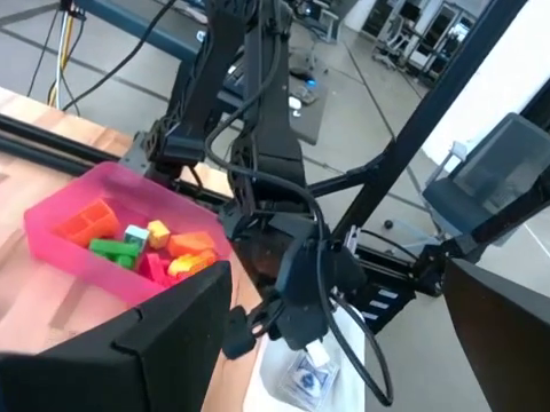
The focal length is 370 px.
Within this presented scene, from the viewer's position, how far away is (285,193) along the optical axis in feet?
1.23

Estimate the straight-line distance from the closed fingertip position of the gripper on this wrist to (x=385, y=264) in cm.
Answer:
76.2

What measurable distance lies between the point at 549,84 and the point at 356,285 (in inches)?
157.00

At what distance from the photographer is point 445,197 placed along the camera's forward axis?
2257 mm

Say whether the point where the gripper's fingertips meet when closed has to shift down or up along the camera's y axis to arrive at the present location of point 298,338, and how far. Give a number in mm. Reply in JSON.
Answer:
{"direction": "down", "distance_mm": 116}

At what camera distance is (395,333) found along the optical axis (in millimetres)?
1901

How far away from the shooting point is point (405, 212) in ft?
9.95

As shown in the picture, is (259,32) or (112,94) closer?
(259,32)

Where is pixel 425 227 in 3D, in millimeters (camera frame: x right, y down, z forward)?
(1250, 176, 2974)

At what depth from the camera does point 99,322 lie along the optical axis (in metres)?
0.49

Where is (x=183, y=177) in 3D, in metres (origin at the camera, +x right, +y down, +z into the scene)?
(-0.180, -0.056, 0.763)

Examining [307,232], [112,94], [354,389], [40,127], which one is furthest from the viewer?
[112,94]

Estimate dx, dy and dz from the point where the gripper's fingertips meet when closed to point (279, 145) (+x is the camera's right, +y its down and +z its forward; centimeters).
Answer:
(-1.5, -8.3, 28.0)

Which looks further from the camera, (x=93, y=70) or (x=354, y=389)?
(x=93, y=70)

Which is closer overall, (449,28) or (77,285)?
(77,285)

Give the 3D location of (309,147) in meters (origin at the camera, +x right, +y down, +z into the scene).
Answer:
(0.303, -0.501, 3.154)

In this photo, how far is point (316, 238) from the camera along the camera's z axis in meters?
0.33

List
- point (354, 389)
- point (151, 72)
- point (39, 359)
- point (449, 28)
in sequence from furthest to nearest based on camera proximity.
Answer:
point (449, 28) → point (151, 72) → point (354, 389) → point (39, 359)

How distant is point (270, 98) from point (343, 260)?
0.647 feet

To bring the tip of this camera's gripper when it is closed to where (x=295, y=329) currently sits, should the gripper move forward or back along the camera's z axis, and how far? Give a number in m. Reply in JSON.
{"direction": "forward", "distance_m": 0.269}

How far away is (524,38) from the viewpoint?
3237mm

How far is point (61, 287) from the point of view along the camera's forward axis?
0.51 meters

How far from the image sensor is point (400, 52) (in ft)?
18.20

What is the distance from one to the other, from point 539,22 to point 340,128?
202.6 centimetres

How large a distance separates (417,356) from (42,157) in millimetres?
1836

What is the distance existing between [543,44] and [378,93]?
2.27 m

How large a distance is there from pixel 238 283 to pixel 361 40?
5.95 metres
